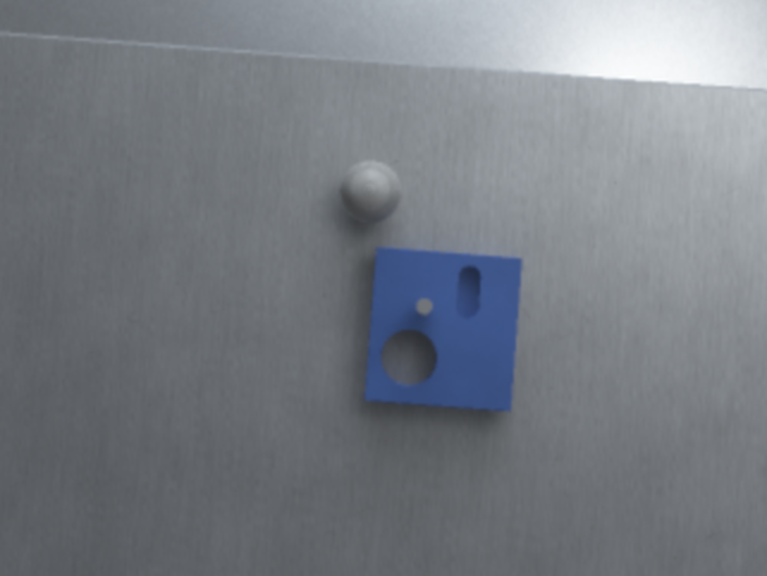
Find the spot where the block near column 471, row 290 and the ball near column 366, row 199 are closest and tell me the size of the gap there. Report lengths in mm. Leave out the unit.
16
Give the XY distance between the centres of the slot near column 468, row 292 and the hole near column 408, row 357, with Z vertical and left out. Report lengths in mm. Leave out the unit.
57
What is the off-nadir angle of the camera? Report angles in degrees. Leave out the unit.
2
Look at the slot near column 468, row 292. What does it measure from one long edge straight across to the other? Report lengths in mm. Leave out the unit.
14
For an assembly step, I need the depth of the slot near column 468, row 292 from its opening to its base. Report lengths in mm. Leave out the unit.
9
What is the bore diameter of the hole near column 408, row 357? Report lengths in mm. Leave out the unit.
36
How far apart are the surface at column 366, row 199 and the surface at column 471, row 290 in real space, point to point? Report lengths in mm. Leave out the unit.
91
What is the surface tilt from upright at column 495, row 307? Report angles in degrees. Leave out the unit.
90
